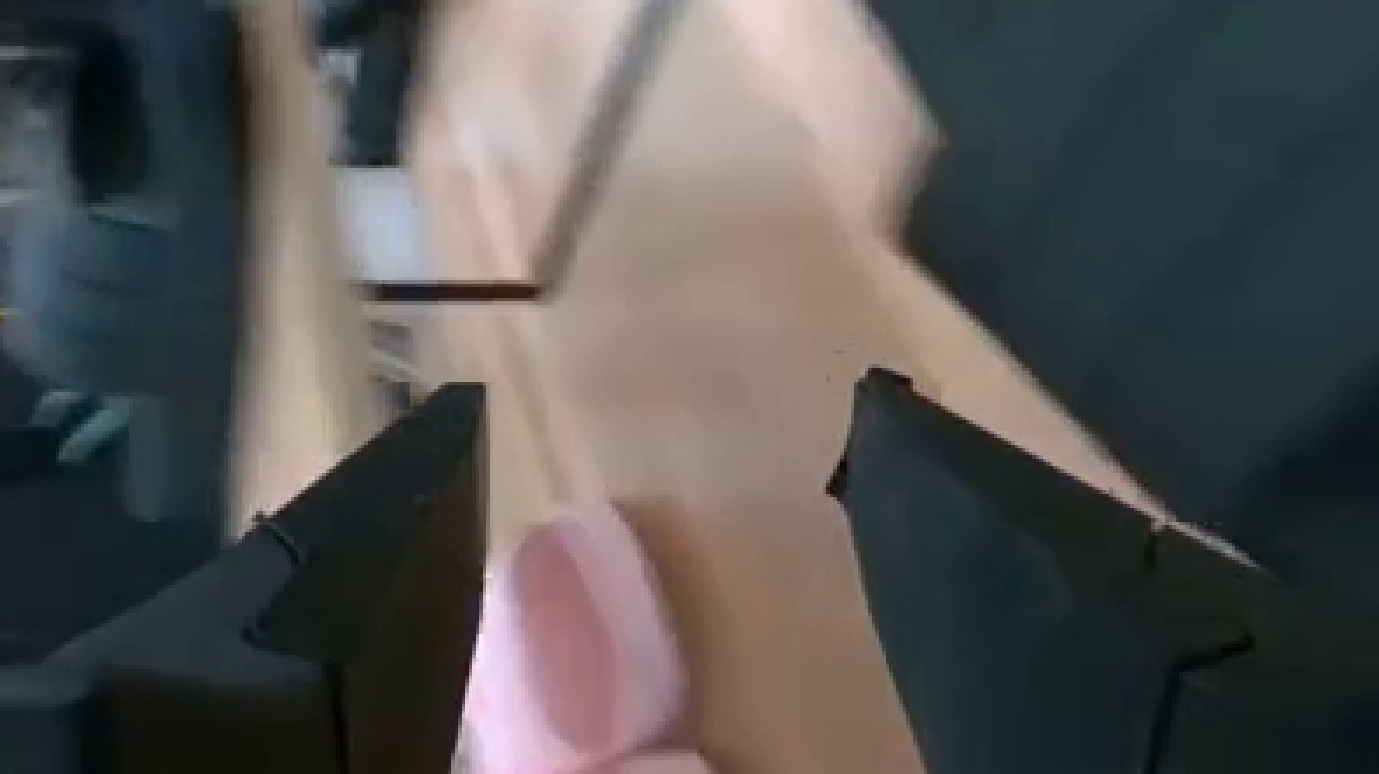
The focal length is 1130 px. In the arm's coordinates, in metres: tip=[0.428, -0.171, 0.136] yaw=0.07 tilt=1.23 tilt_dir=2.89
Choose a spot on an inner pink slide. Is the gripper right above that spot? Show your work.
Inner pink slide: pixel (575, 660)
Spot straight below the gripper: (1328, 371)
Error right in the picture ≈ -0.279 m
Error up in the picture ≈ -0.154 m
Picture right, in the arm's axes = (cos(yaw), sin(yaw)) = (cos(0.07), sin(0.07)) = (0.998, 0.070)
Picture up, in the arm's axes = (-sin(yaw), cos(yaw)) = (-0.070, 0.998)
Move = error right · picture right + error up · picture up = -0.279 · (0.998, 0.070) + (-0.154) · (-0.070, 0.998) = (-0.268, -0.173) m
Goal = tip + move = (0.428, -0.171) + (-0.268, -0.173) = (0.160, -0.344) m
Length of the move = √((-0.268)² + (-0.173)²) = 0.319 m
Lined up (within 0.02 m)? 0.319 ≥ 0.02, so no
